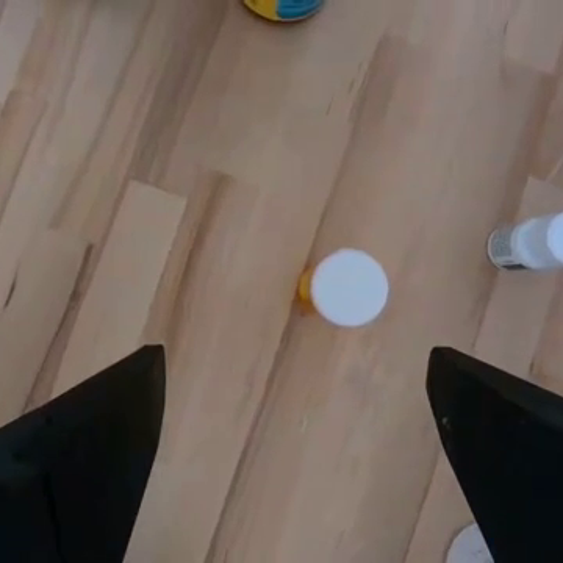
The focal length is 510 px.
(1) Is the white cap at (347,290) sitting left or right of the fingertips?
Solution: Right.
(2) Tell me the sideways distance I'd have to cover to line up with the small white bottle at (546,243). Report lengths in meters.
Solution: 0.167 m right.
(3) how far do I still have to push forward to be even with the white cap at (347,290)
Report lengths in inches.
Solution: 7.0 in.
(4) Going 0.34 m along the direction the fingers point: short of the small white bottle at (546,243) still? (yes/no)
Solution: No.
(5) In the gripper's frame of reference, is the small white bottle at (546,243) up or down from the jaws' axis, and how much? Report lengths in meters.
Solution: 0.026 m down.
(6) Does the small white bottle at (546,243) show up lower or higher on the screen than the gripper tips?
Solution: Higher.
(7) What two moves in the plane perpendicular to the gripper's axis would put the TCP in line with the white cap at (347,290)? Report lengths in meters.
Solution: 0.040 m right; 0.046 m down.
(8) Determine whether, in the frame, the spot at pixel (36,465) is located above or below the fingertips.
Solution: Below.
